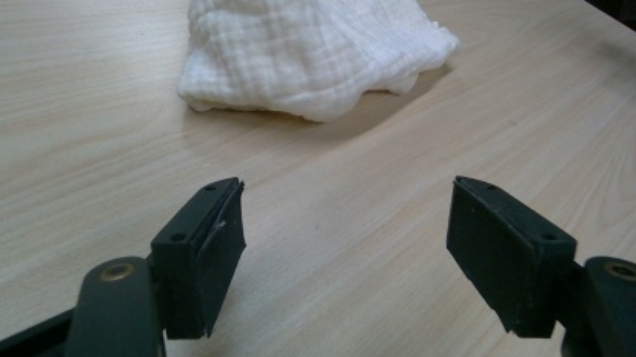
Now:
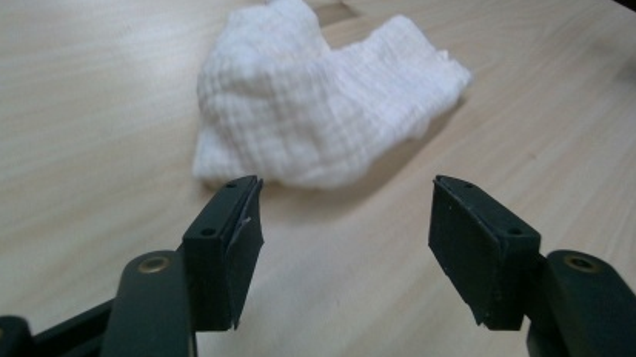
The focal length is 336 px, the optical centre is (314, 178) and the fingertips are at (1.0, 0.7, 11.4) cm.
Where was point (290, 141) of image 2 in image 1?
[279, 60]
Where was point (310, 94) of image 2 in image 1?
[303, 14]
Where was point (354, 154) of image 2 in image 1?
[342, 82]
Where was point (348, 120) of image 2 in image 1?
[339, 48]
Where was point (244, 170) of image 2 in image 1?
[230, 87]
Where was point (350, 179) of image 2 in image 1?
[337, 108]
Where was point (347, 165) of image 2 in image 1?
[334, 92]
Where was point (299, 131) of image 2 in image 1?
[289, 50]
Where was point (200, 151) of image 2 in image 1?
[188, 68]
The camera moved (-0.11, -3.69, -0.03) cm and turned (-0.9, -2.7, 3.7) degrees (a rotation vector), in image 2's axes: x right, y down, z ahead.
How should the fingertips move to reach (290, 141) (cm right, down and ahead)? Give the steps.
Same point in image 1: (279, 60)
Lens distortion: small
Corrected for the turn = (279, 60) rotated by (0.9, 2.7, -3.7) degrees = (287, 57)
Parallax in y = 57 − 141 = -84 px
Pixels from centre = 57 − 178 = -121 px
Depth = (focal length × move down − pixels from centre × move ahead) ÷ parallax = (336 × (-3.69) − (-121) × (-0.03)) ÷ (-84) = (-1239.84 − 3.63) ÷ (-84) = -1243.47 ÷ (-84) = 14.8 cm
Right of the camera = (x − centre x) × depth ÷ focal length = (290 − 314) × 14.8 ÷ 336 = -1.1 cm
Down from the camera = (y − centre y) × depth ÷ focal length = (141 − 178) × 14.8 ÷ 336 = -1.6 cm
Offset = (right, down, depth) − fingertips = (-1.1, -1.6, 14.8) − (1.0, 0.7, 11.4) = (-2.1, -2.3, 3.4) cm
Would closing now pinch that exact spot? no
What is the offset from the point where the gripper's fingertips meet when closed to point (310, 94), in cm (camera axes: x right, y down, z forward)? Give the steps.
Same point in image 1: (303, 14)
Lens distortion: small
Corrected for the turn = (303, 14) rotated by (0.9, 2.7, -3.7) degrees = (308, 8)
Parallax in y = 8 − 94 = -86 px
Pixels from centre = 8 − 178 = -170 px
Depth = (focal length × move down − pixels from centre × move ahead) ÷ parallax = (336 × (-3.69) − (-170) × (-0.03)) ÷ (-86) = (-1239.84 − 5.1) ÷ (-86) = -1244.94 ÷ (-86) = 14.5 cm
Right of the camera = (x − centre x) × depth ÷ focal length = (310 − 314) × 14.5 ÷ 336 = -0.2 cm
Down from the camera = (y − centre y) × depth ÷ focal length = (94 − 178) × 14.5 ÷ 336 = -3.6 cm
Offset = (right, down, depth) − fingertips = (-0.2, -3.6, 14.5) − (1.0, 0.7, 11.4) = (-1.2, -4.3, 3.1) cm
Would closing now pinch that exact spot? no
